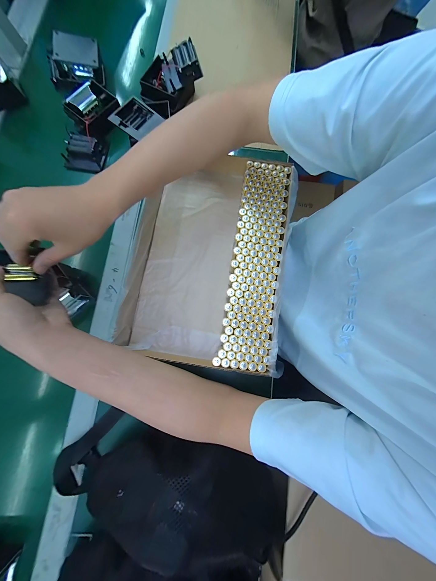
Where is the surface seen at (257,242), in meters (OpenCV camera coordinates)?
(0.068, -0.084, 0.335)

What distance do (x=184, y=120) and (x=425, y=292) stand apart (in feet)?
1.072

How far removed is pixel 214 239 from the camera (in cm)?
38.8

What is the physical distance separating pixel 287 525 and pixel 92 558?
0.893ft

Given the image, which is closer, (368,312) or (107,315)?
(368,312)

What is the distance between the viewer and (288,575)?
280 mm

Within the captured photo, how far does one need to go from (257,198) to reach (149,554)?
1.670ft

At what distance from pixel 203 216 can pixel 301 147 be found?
0.674ft

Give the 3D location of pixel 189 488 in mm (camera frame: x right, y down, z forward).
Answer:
(-37, 250, 255)

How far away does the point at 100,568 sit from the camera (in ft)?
0.876

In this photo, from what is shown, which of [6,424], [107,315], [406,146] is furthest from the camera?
[6,424]

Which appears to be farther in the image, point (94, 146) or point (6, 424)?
point (6, 424)

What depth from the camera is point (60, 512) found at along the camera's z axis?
32.5cm

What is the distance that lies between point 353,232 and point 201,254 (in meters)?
0.247

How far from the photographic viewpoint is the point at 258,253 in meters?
0.332

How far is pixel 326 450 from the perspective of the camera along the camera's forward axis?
0.638 ft

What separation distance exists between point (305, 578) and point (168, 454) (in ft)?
0.836

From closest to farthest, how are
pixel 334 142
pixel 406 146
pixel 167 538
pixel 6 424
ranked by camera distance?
pixel 406 146
pixel 334 142
pixel 167 538
pixel 6 424

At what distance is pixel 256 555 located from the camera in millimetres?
268

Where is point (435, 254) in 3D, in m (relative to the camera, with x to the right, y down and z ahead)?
(0.181, -0.031, 0.159)

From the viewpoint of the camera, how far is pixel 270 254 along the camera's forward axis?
1.086 ft

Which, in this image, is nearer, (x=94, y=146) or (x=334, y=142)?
(x=334, y=142)

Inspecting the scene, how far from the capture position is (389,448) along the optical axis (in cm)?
17.0
